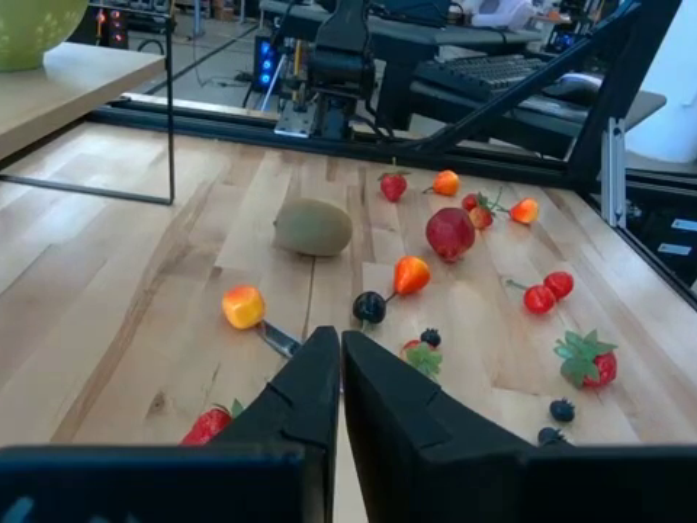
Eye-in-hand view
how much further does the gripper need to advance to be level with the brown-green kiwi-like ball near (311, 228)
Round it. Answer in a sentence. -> The brown-green kiwi-like ball near (311, 228) lies ahead of the gripper tips, along the gripper axis, by 0.31 m.
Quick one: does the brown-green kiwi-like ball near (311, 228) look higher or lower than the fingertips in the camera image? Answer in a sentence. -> In the camera image, the brown-green kiwi-like ball near (311, 228) appears higher than the fingertips.
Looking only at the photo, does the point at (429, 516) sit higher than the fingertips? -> No.
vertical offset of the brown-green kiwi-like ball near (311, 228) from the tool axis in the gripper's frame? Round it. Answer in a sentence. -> The TCP, moving up or down in the gripper's own frame to center on the brown-green kiwi-like ball near (311, 228), needs to go 0.06 m down.
